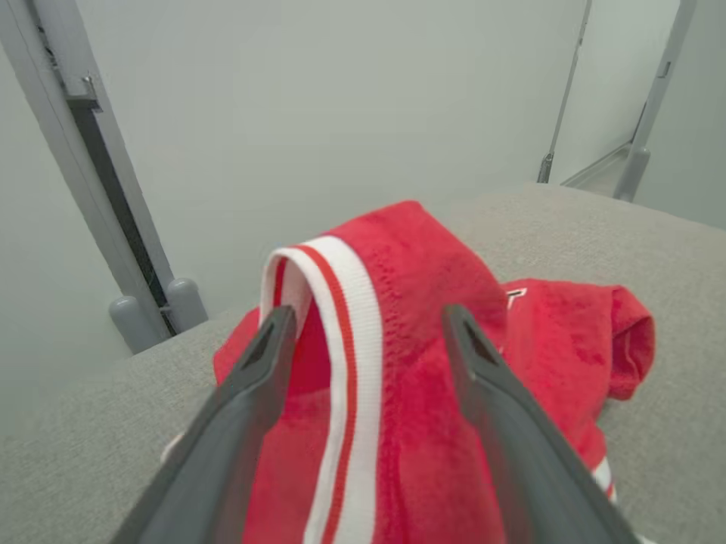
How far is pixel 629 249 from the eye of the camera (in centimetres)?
36.8

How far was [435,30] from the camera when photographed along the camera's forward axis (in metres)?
0.61

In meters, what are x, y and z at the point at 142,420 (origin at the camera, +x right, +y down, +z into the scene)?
(-0.123, 0.083, 0.204)

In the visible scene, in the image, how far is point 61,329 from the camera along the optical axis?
0.47 m

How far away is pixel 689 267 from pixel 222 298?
0.61m

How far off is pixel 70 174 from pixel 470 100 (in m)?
0.67

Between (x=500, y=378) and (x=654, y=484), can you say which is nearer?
(x=500, y=378)

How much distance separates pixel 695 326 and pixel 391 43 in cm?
54.9

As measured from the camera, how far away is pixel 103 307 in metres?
0.49

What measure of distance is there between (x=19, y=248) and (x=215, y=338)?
31.8 cm

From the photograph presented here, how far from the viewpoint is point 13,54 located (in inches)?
13.63

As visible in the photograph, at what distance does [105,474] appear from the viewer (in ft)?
0.58

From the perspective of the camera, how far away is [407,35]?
587mm

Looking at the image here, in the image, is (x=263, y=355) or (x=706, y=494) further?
(x=706, y=494)

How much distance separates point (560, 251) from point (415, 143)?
1.364ft

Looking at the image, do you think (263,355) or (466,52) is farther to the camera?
(466,52)

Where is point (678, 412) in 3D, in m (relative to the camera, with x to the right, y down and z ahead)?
(0.181, 0.080, 0.193)

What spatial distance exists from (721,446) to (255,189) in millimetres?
553

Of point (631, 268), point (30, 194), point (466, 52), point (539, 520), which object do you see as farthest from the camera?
point (466, 52)

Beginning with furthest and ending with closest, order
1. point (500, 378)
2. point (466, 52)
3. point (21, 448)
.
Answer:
1. point (466, 52)
2. point (21, 448)
3. point (500, 378)

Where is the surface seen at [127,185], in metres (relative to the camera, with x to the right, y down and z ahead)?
(-0.281, -0.104, 0.451)

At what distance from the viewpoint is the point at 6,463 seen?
18.6 cm

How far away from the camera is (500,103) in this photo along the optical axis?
0.80 m
